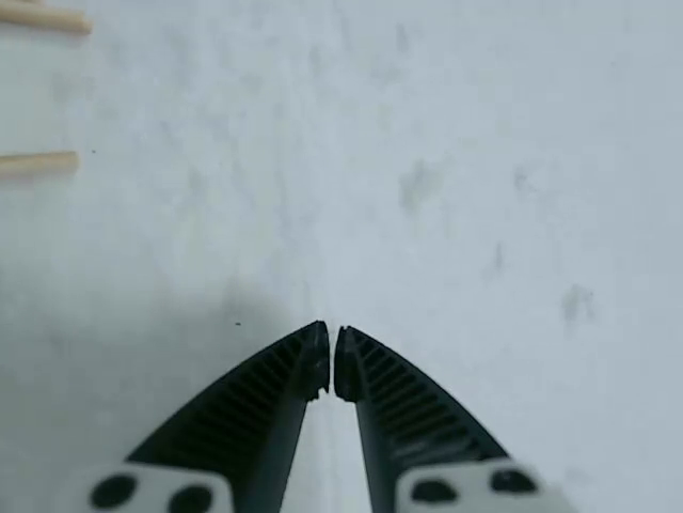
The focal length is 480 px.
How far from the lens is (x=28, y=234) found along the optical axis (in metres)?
0.141

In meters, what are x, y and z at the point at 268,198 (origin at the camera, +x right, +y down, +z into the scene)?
(-0.030, -0.020, 0.168)

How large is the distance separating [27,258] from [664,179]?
0.275m

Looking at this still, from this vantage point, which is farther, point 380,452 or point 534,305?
point 534,305

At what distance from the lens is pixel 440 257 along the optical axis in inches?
7.53

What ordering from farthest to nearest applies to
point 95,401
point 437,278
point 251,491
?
1. point 437,278
2. point 95,401
3. point 251,491

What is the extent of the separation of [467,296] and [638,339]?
9.4 centimetres

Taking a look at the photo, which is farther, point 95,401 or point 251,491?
point 95,401

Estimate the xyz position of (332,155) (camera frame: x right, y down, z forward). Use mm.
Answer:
(-8, -38, 179)

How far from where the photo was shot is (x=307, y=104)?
17.8 cm

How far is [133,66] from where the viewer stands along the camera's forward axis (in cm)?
15.8

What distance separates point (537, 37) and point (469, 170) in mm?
78

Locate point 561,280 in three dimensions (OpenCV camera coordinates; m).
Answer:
(0.092, 0.010, 0.213)

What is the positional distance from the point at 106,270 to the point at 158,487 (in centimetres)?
9.1

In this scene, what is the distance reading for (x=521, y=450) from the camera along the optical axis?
194 millimetres

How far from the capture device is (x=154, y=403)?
0.146 metres

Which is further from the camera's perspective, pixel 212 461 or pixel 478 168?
pixel 478 168

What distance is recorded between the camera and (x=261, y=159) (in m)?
0.169

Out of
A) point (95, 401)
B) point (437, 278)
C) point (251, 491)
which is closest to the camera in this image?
point (251, 491)

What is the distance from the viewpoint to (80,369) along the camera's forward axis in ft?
0.462

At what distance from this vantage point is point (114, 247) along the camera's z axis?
14.8 centimetres

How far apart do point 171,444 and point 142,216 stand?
8.6 centimetres

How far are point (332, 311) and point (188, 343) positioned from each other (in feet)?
0.161
